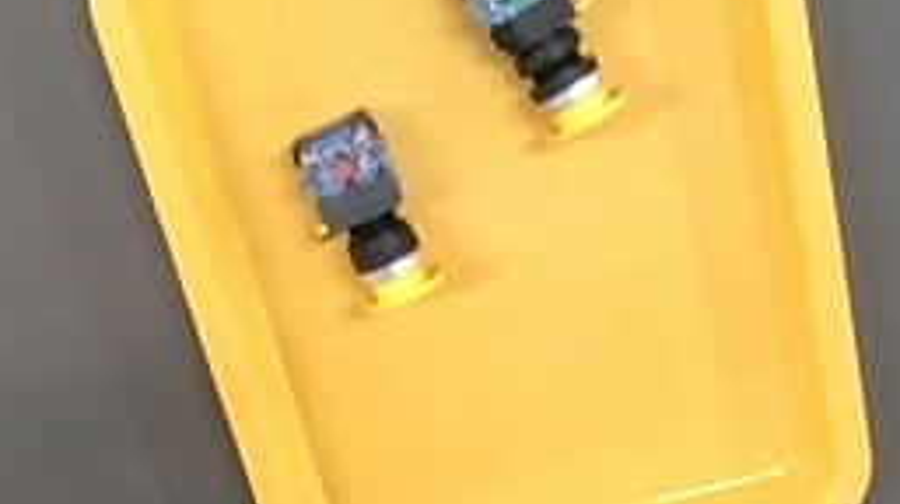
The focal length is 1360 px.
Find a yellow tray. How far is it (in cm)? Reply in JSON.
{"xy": [621, 404], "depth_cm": 60.8}
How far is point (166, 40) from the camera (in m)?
0.54
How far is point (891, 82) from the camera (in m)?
0.55
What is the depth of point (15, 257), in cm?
59.3
